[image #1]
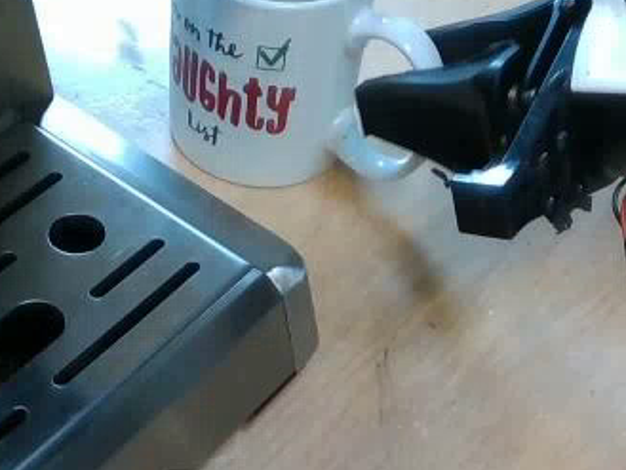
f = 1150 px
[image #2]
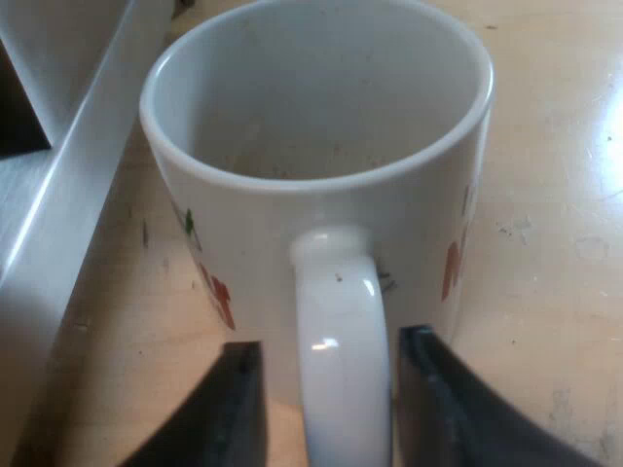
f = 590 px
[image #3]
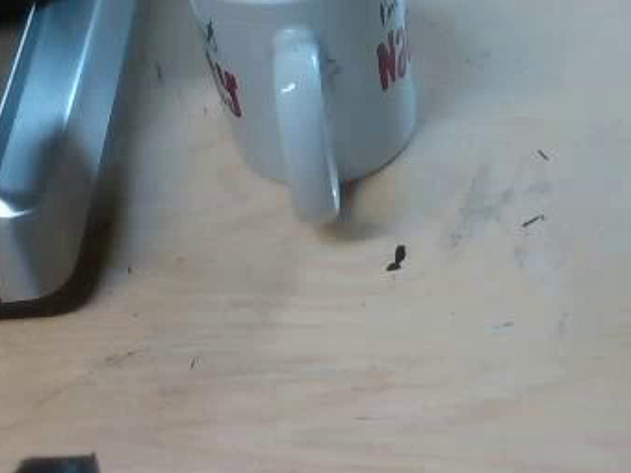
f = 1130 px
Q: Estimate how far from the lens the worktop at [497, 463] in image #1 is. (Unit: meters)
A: Somewhere near 0.414 m.
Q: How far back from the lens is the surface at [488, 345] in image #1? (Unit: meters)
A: It's roughly 0.453 m from the lens.
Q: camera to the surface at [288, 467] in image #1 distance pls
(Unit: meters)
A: Approximately 0.403 m.
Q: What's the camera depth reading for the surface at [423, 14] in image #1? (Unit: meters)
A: It's 0.604 m away.
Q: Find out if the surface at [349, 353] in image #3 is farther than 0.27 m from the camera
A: Yes.
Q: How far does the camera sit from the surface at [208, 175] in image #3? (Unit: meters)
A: Depth: 0.487 m.
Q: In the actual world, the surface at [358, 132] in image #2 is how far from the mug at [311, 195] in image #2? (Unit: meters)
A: Around 0.079 m, point to point.
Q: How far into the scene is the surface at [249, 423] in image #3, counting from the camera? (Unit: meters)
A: Around 0.399 m.
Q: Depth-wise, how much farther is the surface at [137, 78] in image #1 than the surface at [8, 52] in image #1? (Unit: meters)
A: About 0.132 m.
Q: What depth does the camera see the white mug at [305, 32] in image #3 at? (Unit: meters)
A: The depth is 0.408 m.
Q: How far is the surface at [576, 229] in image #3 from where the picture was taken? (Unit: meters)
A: Maybe 0.436 m.
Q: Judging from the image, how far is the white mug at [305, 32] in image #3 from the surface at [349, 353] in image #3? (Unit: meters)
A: I get 0.117 m.
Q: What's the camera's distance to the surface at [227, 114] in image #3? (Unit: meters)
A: About 0.469 m from the camera.
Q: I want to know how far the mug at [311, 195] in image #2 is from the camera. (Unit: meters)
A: 0.119 m.
